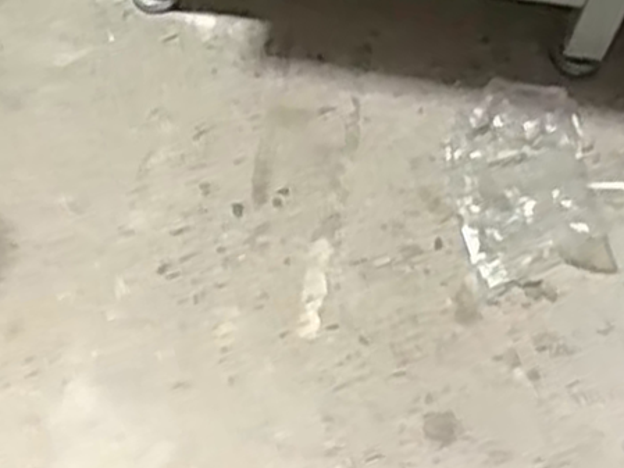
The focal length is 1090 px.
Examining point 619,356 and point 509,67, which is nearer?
point 619,356

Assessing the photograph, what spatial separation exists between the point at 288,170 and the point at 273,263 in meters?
0.090

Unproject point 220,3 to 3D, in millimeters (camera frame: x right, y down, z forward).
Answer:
(-87, -220, 1040)

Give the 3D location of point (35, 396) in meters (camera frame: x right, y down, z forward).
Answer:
(-0.228, 0.134, 0.890)

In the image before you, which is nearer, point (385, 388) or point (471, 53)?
point (385, 388)

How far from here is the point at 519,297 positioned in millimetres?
966

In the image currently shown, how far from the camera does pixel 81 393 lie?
2.928 feet

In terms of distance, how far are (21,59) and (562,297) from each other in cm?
52.9

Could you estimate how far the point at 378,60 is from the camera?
105.2cm

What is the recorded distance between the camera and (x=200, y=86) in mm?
1008

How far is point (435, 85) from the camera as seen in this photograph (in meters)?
1.046

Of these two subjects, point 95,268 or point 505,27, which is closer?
point 95,268

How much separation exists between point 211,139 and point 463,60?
254 mm

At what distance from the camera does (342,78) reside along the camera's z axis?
103.6 centimetres

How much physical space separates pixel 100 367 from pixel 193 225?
151 millimetres

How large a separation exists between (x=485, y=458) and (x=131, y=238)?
1.155 ft

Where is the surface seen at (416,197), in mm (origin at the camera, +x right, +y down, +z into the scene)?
(93, -32, 990)

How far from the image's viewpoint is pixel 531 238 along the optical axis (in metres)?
0.981

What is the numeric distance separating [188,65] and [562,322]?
406 mm

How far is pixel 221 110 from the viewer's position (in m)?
1.005

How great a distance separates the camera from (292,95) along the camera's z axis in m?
1.019
